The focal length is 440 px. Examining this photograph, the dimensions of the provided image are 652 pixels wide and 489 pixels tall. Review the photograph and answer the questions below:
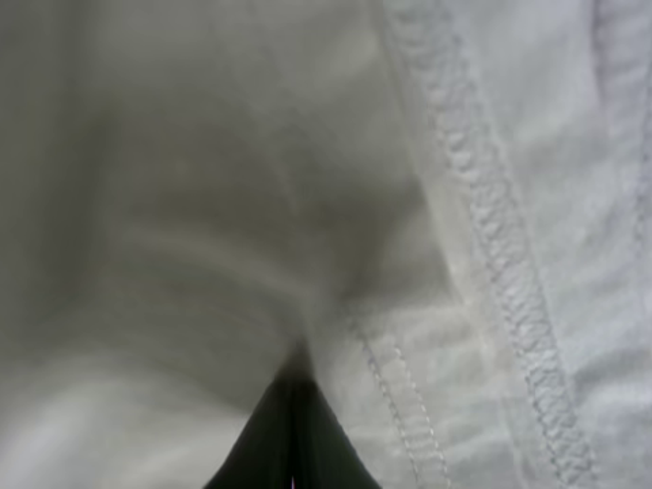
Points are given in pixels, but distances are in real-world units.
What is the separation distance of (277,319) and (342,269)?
18 millimetres

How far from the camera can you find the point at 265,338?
0.09m

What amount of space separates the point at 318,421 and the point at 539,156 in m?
0.06

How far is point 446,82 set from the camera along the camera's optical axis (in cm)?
7.4

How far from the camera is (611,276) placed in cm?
9.0

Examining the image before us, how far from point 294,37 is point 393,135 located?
2.3cm

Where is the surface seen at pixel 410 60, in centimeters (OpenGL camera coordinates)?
(1.4, 3.0, -7.2)

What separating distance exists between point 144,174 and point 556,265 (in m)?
0.08

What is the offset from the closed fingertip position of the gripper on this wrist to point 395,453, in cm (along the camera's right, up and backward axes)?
(2.3, -1.3, -0.6)

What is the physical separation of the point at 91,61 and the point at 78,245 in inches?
1.39

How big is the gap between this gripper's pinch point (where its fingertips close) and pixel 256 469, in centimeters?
3.7

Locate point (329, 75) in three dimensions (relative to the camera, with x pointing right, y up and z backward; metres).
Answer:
(0.000, 0.028, -0.073)

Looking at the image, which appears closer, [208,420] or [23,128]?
[23,128]

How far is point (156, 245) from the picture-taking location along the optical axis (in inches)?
3.30

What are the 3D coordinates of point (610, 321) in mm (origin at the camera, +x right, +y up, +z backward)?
(57, -15, -92)

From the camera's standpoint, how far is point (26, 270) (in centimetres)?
8.6

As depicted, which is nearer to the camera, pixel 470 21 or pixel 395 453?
pixel 470 21

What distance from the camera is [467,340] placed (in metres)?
0.09

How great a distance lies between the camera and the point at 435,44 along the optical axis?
71 millimetres

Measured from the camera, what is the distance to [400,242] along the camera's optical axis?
3.35 inches

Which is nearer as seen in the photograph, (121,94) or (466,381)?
(121,94)

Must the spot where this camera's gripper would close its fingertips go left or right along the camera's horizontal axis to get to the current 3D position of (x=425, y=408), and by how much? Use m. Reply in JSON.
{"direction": "right", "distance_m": 0.029}

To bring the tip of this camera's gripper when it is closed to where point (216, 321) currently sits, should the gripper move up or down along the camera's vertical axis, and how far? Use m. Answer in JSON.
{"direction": "up", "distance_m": 0.018}

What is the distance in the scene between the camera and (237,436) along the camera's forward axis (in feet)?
0.34
